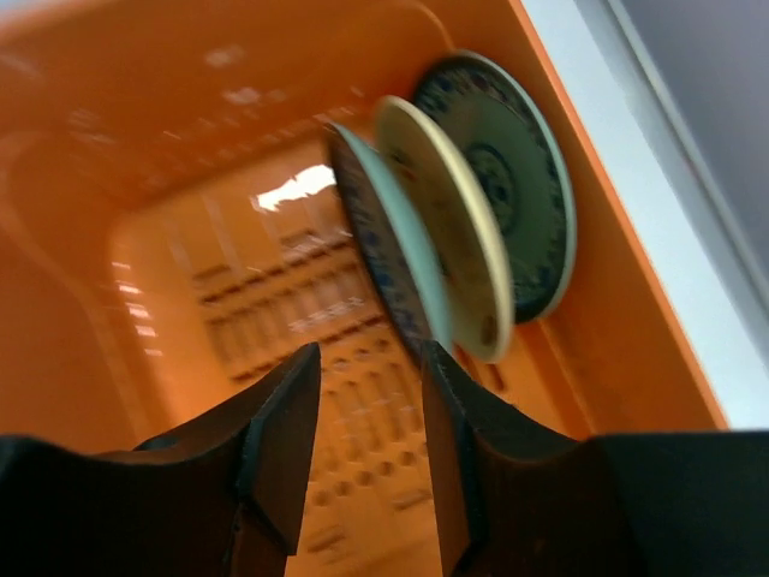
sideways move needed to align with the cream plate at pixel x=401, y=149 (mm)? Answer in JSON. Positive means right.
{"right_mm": 14}
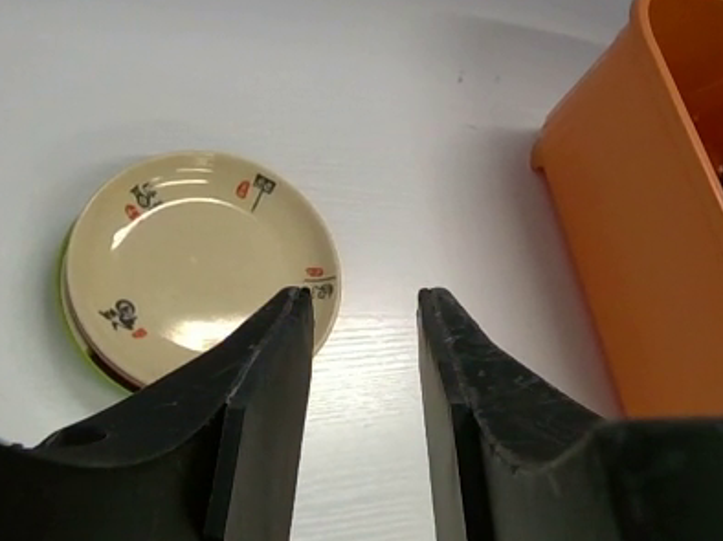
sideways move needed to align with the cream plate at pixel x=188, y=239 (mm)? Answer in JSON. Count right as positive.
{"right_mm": -112}
